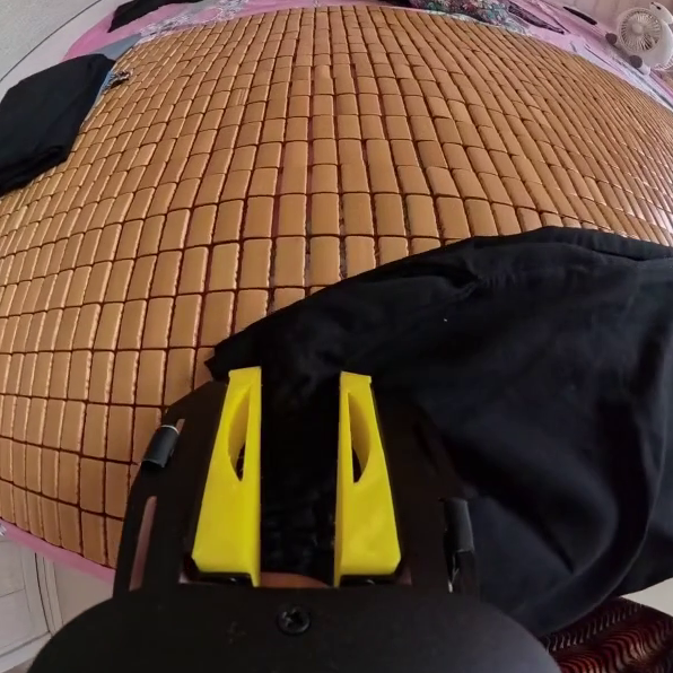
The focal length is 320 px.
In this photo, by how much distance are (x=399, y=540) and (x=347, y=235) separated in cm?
20.0

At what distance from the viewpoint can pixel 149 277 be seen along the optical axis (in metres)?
0.216

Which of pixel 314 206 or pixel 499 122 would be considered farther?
pixel 499 122

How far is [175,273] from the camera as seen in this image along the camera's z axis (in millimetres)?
216

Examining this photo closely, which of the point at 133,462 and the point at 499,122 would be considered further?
the point at 499,122

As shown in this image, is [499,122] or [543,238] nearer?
[543,238]

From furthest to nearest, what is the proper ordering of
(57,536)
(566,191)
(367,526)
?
(566,191) > (57,536) > (367,526)

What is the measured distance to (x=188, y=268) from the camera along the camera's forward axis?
0.712 feet

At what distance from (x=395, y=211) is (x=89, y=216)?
286 mm

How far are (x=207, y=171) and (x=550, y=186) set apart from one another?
0.320 m

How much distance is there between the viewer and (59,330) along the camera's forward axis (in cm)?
20.4

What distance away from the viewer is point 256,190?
0.239 m

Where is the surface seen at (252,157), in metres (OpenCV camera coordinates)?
(-0.072, -0.163, 0.257)

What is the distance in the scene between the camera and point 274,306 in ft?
0.675

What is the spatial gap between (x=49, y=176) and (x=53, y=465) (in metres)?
0.365

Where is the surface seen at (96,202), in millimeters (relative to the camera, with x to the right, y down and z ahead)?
(-238, -143, 250)

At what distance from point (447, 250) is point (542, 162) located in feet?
0.627

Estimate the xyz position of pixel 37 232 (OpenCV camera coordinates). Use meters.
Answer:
(-0.325, -0.128, 0.244)

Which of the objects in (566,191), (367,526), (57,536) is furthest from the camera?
(566,191)

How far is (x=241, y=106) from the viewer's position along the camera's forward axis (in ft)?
0.949

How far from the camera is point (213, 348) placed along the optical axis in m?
0.193

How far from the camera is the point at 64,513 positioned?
15.6cm

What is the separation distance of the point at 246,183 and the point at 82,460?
252 mm
